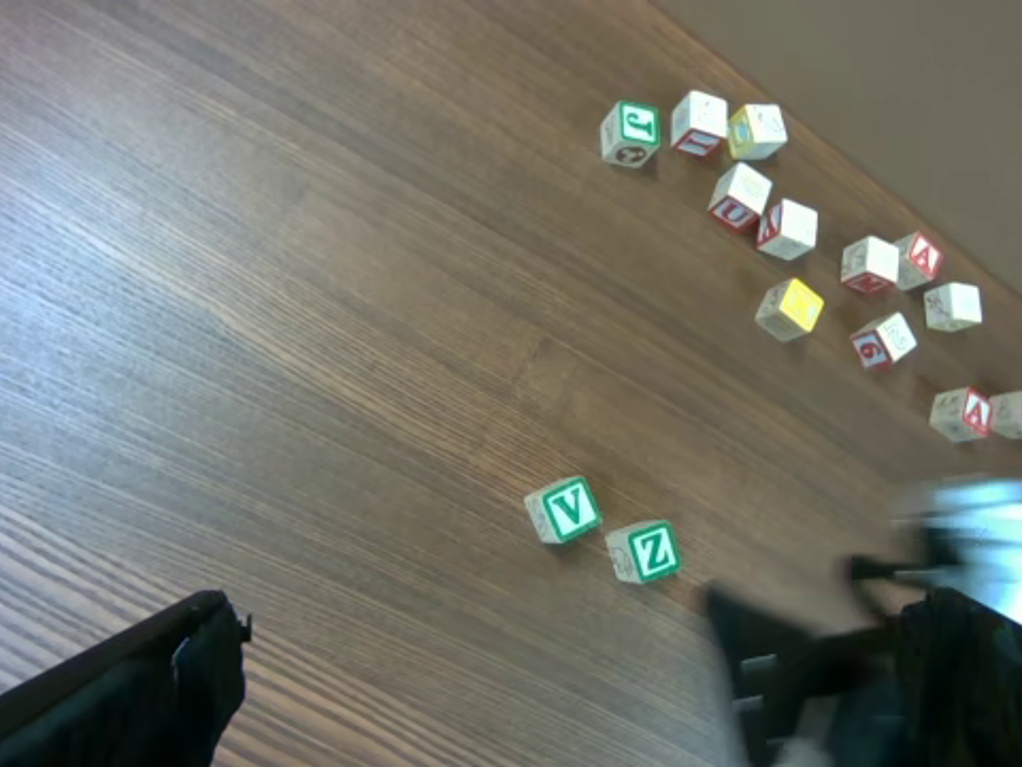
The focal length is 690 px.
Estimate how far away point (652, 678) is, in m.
0.42
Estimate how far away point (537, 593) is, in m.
0.41
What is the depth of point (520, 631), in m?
0.40
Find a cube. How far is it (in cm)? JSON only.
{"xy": [644, 544], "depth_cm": 40.5}
